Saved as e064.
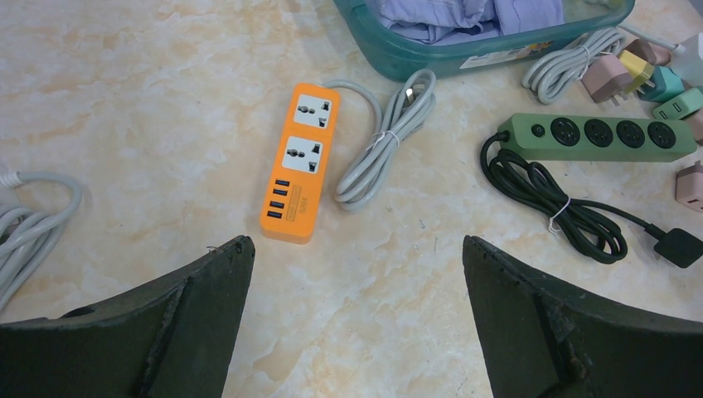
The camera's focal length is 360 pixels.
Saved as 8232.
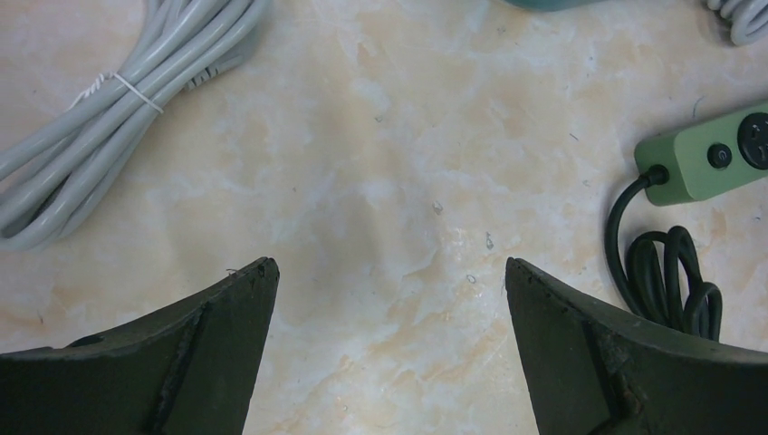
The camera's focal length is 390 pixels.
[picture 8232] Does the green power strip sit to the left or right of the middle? right
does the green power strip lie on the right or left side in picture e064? right
